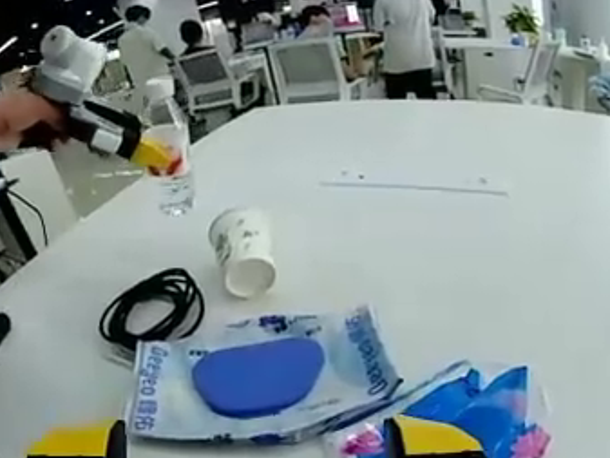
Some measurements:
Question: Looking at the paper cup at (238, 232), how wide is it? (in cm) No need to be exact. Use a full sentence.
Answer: A gripper closing on the paper cup at (238, 232) needs an opening of about 5 centimetres.

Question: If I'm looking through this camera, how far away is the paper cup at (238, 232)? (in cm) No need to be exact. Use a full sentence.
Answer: The camera depth at the paper cup at (238, 232) is 39 centimetres.

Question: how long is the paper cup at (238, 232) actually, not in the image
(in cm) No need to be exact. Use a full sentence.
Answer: Lengthwise, the paper cup at (238, 232) comes in at around 10 centimetres.

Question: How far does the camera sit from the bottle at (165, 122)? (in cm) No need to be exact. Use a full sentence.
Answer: Relative to the camera, the bottle at (165, 122) sits at a depth of 40 centimetres.

